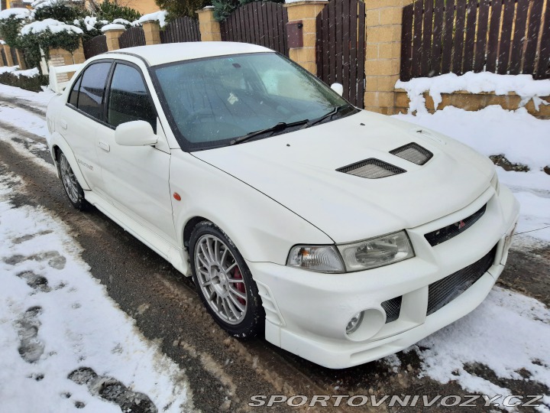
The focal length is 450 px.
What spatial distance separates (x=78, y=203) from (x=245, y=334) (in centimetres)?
326

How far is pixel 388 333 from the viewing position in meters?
2.28

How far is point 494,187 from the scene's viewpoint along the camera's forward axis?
9.62ft

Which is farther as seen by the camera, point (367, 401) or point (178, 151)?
point (178, 151)

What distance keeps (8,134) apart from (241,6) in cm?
560

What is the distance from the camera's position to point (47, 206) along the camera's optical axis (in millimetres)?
5414

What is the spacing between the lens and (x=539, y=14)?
5.44 metres

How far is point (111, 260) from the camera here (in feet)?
13.3

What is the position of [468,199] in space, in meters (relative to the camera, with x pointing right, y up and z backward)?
(1.10, 0.04, -2.56)

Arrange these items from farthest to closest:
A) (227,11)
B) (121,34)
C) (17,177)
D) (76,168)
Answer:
1. (121,34)
2. (227,11)
3. (17,177)
4. (76,168)

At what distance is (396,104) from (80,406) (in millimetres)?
6013

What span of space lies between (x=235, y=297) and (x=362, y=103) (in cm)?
558

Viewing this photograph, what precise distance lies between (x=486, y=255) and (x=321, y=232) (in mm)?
1116

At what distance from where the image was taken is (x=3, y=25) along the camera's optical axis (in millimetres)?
19453

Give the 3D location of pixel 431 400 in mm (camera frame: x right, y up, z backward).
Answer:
(802, -989, -2301)

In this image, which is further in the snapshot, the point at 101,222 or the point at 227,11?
the point at 227,11

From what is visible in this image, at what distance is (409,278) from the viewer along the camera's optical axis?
2207mm

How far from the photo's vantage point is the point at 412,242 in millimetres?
2285

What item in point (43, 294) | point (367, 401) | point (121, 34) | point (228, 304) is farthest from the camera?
point (121, 34)

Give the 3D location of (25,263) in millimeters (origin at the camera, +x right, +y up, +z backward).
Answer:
(-2207, -504, -3988)

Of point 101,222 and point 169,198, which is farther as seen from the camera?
point 101,222

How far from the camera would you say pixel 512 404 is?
223 centimetres

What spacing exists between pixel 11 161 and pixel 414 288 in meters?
7.36
